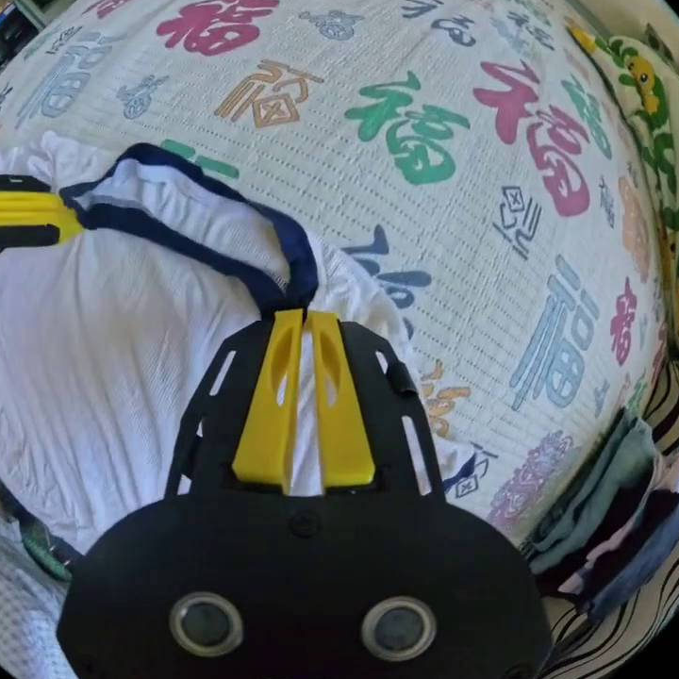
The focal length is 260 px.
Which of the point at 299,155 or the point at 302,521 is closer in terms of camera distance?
the point at 302,521

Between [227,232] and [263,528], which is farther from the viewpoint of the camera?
[227,232]

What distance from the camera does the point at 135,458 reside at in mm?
147

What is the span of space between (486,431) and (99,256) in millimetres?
310

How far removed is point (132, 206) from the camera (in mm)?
124

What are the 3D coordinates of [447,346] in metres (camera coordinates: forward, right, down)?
(0.169, 0.072, 0.005)

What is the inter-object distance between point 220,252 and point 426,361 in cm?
14.5

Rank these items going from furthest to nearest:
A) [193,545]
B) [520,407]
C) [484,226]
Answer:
[520,407], [484,226], [193,545]

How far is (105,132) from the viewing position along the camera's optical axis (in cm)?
10.8

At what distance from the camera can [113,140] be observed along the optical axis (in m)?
0.111

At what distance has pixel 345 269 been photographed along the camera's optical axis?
0.149m

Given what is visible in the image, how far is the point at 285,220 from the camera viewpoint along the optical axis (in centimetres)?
13.9

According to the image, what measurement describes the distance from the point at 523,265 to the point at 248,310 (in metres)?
0.201

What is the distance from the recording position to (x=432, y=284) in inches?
6.35

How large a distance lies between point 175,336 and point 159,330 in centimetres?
1.2

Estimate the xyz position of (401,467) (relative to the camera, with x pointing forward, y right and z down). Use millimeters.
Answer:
(63, 16, 33)

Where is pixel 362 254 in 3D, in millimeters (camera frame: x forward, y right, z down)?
(151, 14, -50)

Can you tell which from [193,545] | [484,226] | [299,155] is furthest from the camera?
[484,226]

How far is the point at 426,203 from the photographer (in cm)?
15.3

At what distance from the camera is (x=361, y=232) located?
14.8 cm

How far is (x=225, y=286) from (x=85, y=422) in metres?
0.159

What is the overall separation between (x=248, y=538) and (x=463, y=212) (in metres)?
0.199
